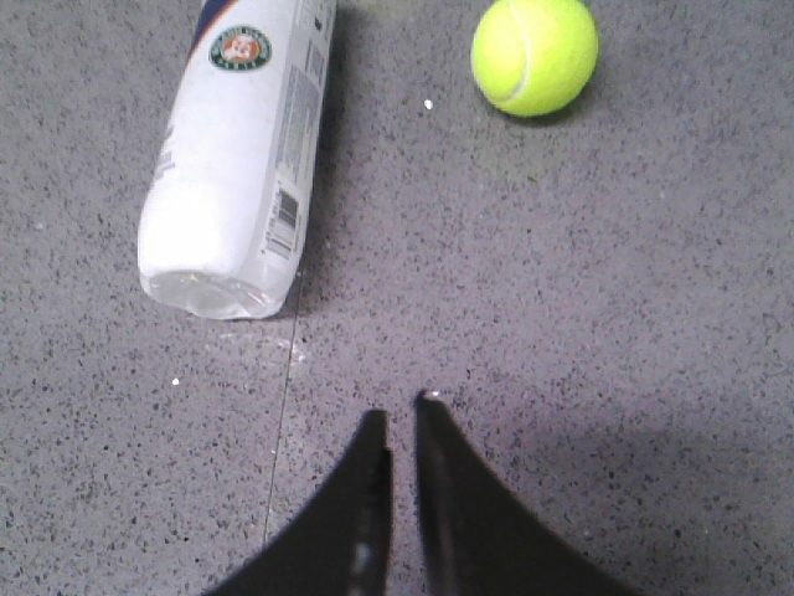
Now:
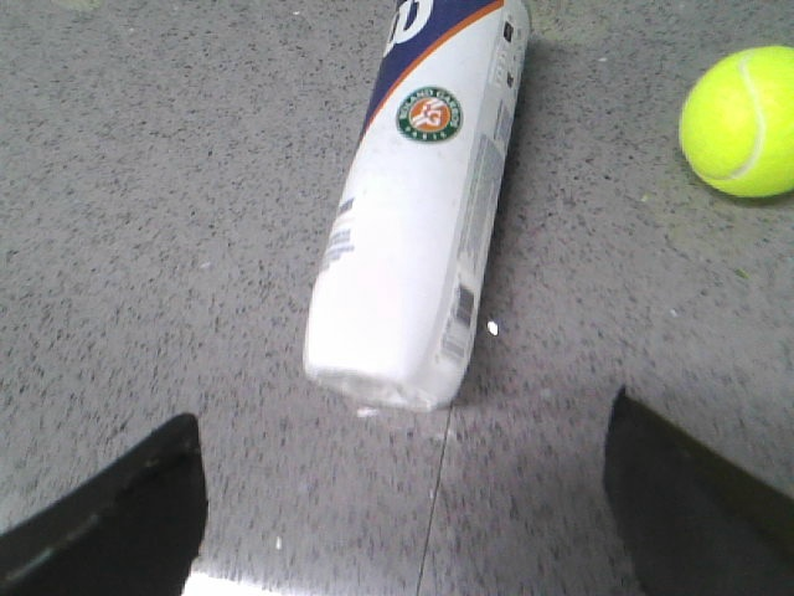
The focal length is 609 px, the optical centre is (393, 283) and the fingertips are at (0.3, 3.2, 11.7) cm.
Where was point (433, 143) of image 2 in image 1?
[244, 71]
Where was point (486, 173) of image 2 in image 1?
[300, 99]
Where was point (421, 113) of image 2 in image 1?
[232, 48]
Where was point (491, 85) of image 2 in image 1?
[299, 25]
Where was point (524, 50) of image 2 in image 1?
[333, 6]
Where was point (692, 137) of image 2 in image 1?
[480, 66]
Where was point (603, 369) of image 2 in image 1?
[426, 267]
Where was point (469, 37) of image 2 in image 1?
out of view
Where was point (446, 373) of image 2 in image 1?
[274, 266]
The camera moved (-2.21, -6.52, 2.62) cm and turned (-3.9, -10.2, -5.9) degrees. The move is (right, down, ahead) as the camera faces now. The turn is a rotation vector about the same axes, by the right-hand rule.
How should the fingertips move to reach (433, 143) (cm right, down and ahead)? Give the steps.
Match in image 1: (244, 71)
Lens distortion: small
Without the rotation = (244, 71) rotated by (3.9, 10.2, 5.9) degrees = (377, 20)
Shift in y = 20 - 143 = -123 px
Pixels from centre = 20 - 283 = -263 px
Depth = (focal length × move down - pixels from centre × move ahead) / shift = (609 × (-6.52) - (-263) × 2.62) / (-123) = (-3970.68 - (-689.06)) / (-123) = -3281.62 / (-123) = 26.7 cm
Right of the camera = (x - centre x) × depth / focal length = (433 - 393) × 26.7 / 609 = 1.8 cm
Down from the camera = (y - centre y) × depth / focal length = (143 - 283) × 26.7 / 609 = -6.1 cm
From the fingertips = (right, down, depth) - fingertips = (1.8, -6.1, 26.7) - (0.3, 3.2, 11.7) = (1.5, -9.3, 15.0) cm
Between the fingers? no
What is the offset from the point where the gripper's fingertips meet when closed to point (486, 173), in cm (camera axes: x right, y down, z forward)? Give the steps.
Match in image 1: (300, 99)
Lens distortion: small
Without the rotation = (300, 99) rotated by (3.9, 10.2, 5.9) degrees = (430, 51)
Shift in y = 51 - 173 = -122 px
Pixels from centre = 51 - 283 = -232 px
Depth = (focal length × move down - pixels from centre × move ahead) / shift = (609 × (-6.52) - (-232) × 2.62) / (-122) = (-3970.68 - (-607.84)) / (-122) = -3362.84 / (-122) = 27.6 cm
Right of the camera = (x - centre x) × depth / focal length = (486 - 393) × 27.6 / 609 = 4.2 cm
Down from the camera = (y - centre y) × depth / focal length = (173 - 283) × 27.6 / 609 = -5.0 cm
From the fingertips = (right, down, depth) - fingertips = (4.2, -5.0, 27.6) - (0.3, 3.2, 11.7) = (3.9, -8.2, 15.9) cm
Between the fingers? no
